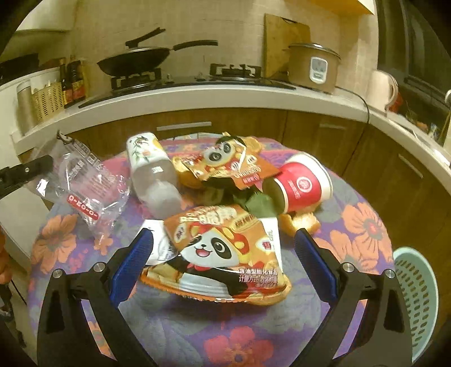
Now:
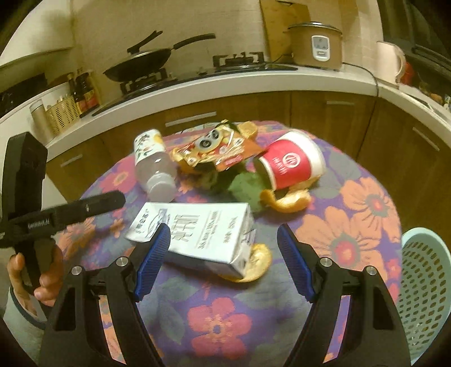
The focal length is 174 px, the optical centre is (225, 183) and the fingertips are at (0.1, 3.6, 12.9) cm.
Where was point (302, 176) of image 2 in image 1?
[313, 200]
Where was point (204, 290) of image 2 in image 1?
[220, 321]
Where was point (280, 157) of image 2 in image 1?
[294, 180]
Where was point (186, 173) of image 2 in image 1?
[184, 186]
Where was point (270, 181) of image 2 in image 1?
[284, 204]
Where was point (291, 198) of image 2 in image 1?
[298, 221]
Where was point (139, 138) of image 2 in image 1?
[134, 139]
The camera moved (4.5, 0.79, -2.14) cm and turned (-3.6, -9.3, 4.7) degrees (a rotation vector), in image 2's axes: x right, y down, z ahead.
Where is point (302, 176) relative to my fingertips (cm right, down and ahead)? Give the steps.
In image 1: (313, 200)
Lens distortion: too large to triangulate
Estimated depth ≈ 19.6 cm
Right of the camera ≈ 9.3 cm
Down from the camera ≈ -0.9 cm
From the fingertips = (right, down, depth) − fingertips = (9.3, -0.9, 19.6) − (0.1, 3.6, 12.9) = (9.2, -4.5, 6.7) cm
Between the fingers? no
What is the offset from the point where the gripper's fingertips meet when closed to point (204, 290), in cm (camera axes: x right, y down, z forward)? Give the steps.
In image 1: (220, 321)
Lens distortion: too large to triangulate
Estimated depth ≈ 14.6 cm
Right of the camera ≈ -2.0 cm
Down from the camera ≈ 10.4 cm
From the fingertips = (right, down, depth) − fingertips = (-2.0, 10.4, 14.6) − (0.1, 3.6, 12.9) = (-2.1, 6.8, 1.7) cm
Between the fingers? no
